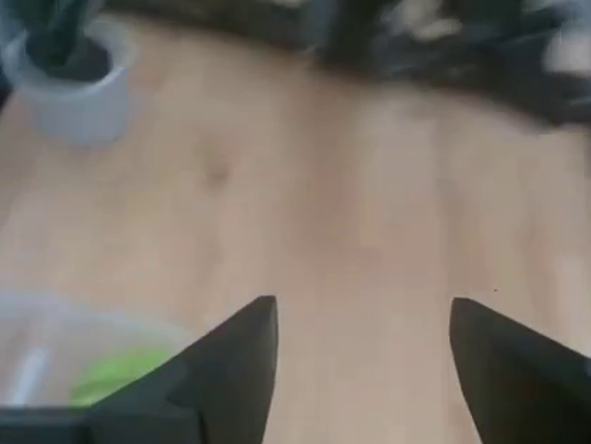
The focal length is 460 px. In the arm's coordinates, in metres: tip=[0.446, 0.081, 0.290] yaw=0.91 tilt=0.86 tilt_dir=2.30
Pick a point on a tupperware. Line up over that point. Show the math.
Tupperware: at (21, 349)
Going straight down, the gripper lands at: (251, 439)
Gap right in the picture ≈ -0.187 m
Gap up in the picture ≈ 0.061 m
Picture right, in the arm's axes = (cos(yaw), sin(yaw)) = (cos(0.91), sin(0.91)) = (0.614, 0.790)
Picture up, in the arm's axes = (-sin(yaw), cos(yaw)) = (-0.790, 0.614)
Move = gap right × picture right + gap up × picture up = -0.187 × (0.614, 0.790) + 0.061 × (-0.790, 0.614) = (-0.163, -0.110) m
Target = tip + move = (0.446, 0.081) + (-0.163, -0.110) = (0.283, -0.029) m
Length of the move = √((-0.163)² + (-0.110)²) = 0.197 m
Lined up already (within 0.02 m)? 0.197 ≥ 0.02, so no
